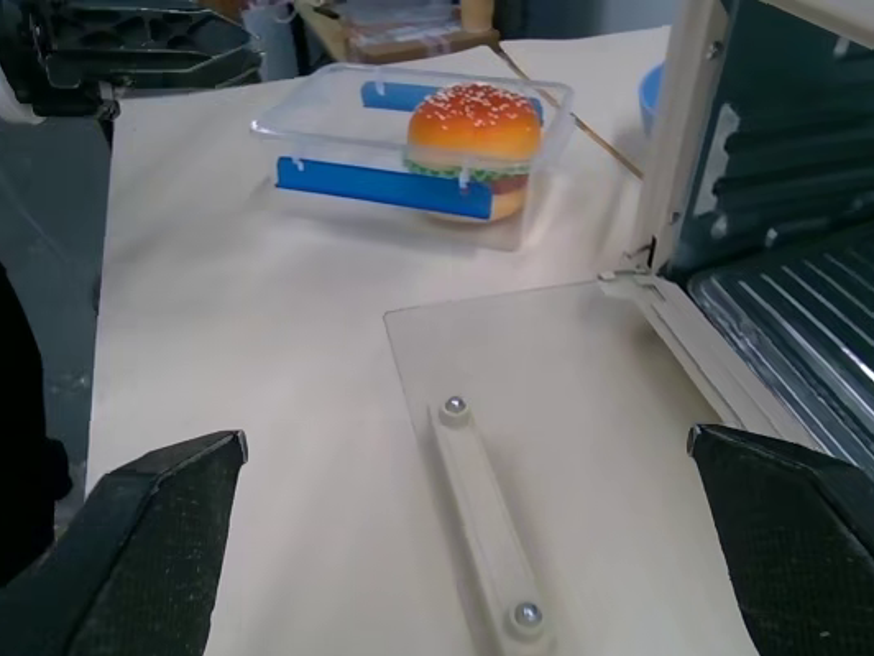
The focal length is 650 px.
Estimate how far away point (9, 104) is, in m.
0.298
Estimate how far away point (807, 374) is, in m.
0.289
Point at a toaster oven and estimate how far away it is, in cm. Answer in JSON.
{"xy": [804, 254], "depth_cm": 33.7}
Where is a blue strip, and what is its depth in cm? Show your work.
Position in the image: (427, 193)
Edges: (276, 170), (492, 203)
Apparent size = √((492 - 276)² + (203 - 170)²) = 219 px
Physical size ≈ 13.7 cm
Depth = focal length × physical size / apparent size = 650 × 13.7 / 219 = 40.7 cm
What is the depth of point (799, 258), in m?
0.335
